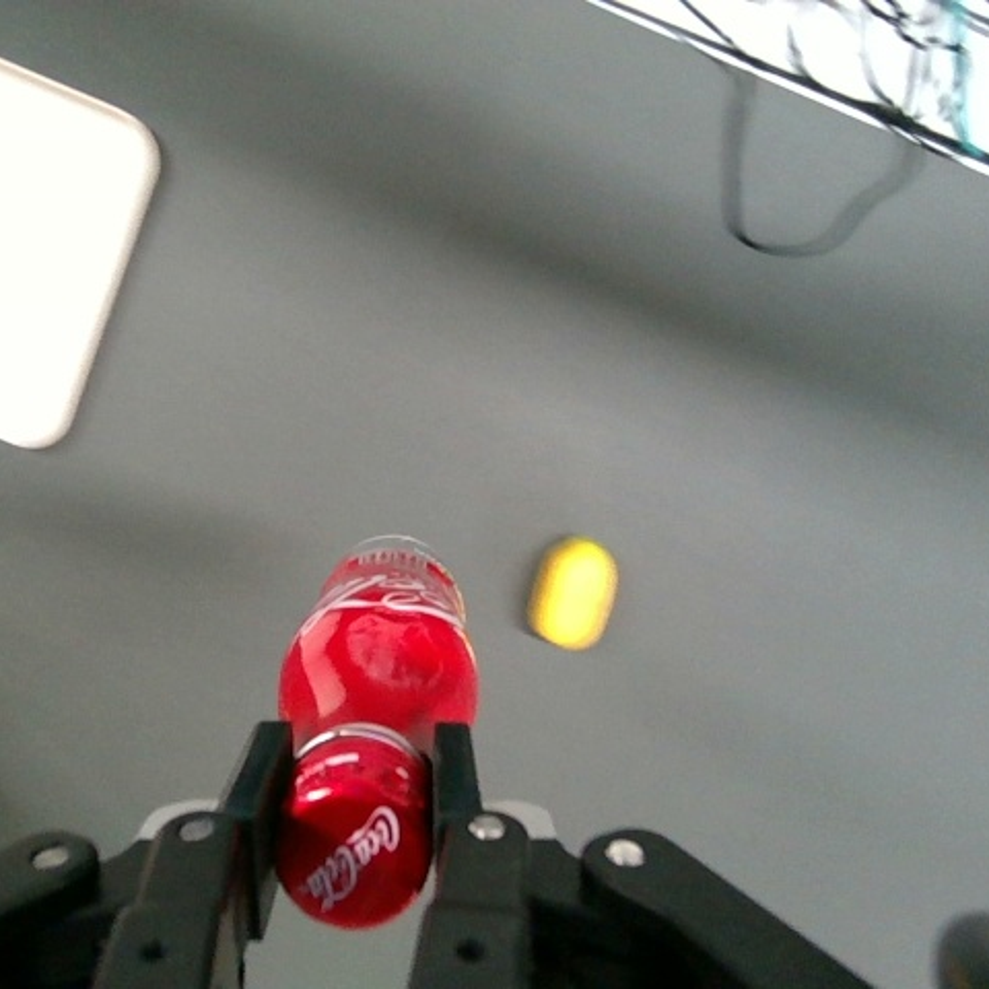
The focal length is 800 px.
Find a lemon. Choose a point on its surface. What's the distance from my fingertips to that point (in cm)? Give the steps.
Where the fingertips would meet: pixel (351, 768), depth ≈ 15.5 cm
Lemon: pixel (569, 592), depth ≈ 60.1 cm
Forward = object depth − fingertip depth = 60.1 − 15.5 = 44.6 cm
Right of the fingertips ≈ 13.7 cm
Down from the fingertips ≈ 2.0 cm
Straight-line distance = √(forward² + right² + down²) = √(44.6² + 13.7² + 2.0²) = 46.7 cm
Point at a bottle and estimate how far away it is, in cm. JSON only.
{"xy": [369, 701], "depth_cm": 15.9}
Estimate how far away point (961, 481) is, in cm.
63.9
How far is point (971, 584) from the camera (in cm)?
65.1
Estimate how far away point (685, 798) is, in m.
0.68
